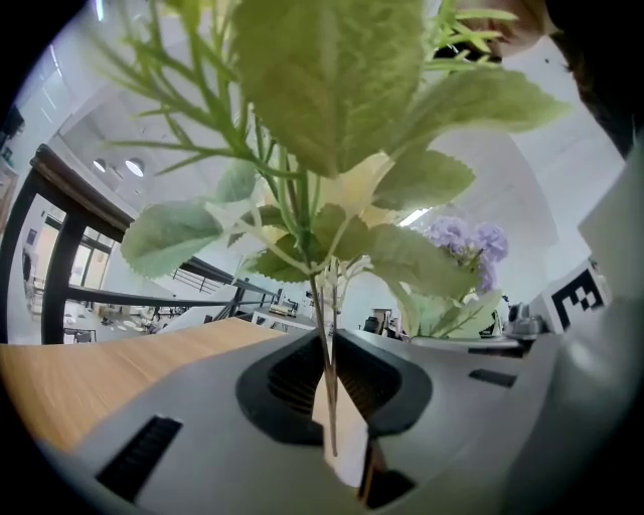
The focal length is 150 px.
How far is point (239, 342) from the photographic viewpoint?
0.491m
